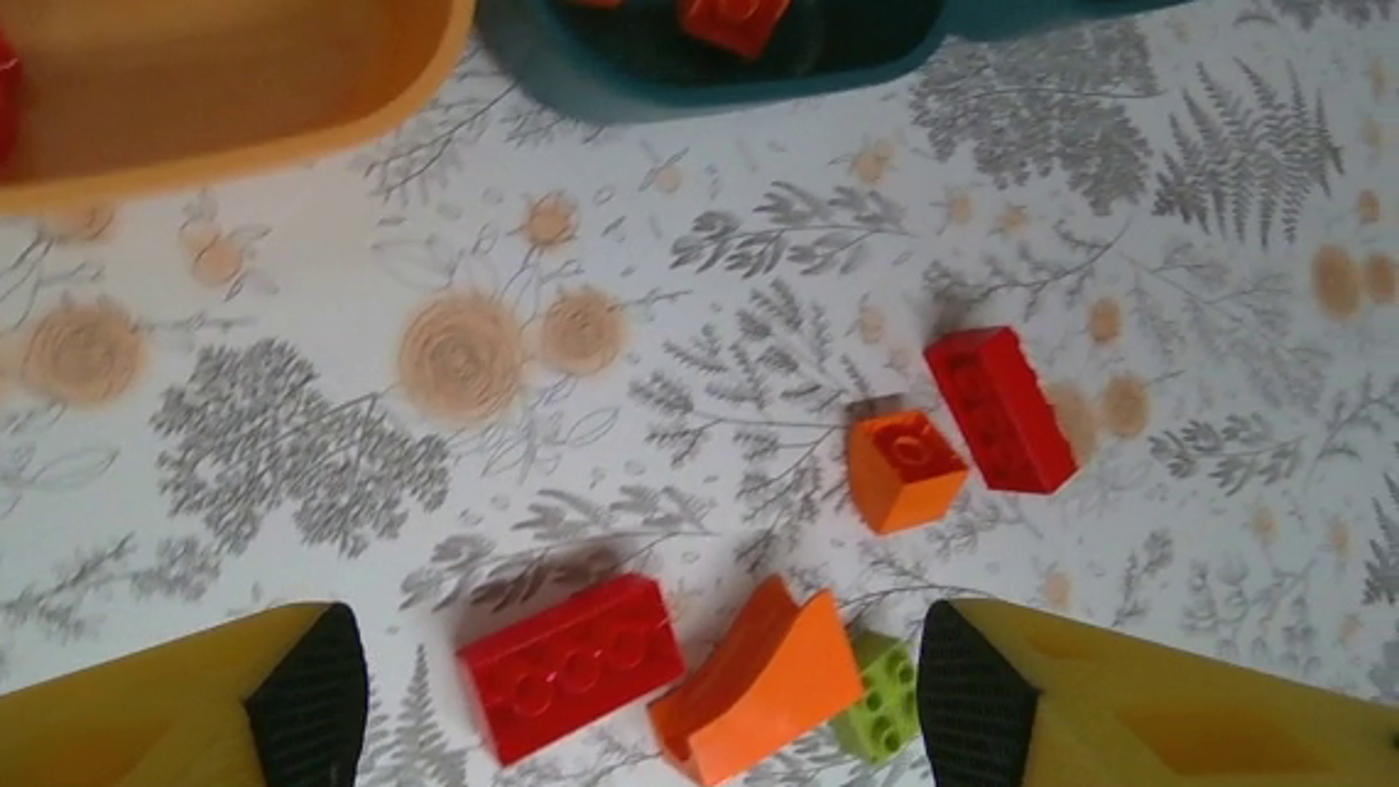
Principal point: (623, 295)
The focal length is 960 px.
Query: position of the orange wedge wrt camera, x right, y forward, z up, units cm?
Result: (4.2, 29.6, -12.2)
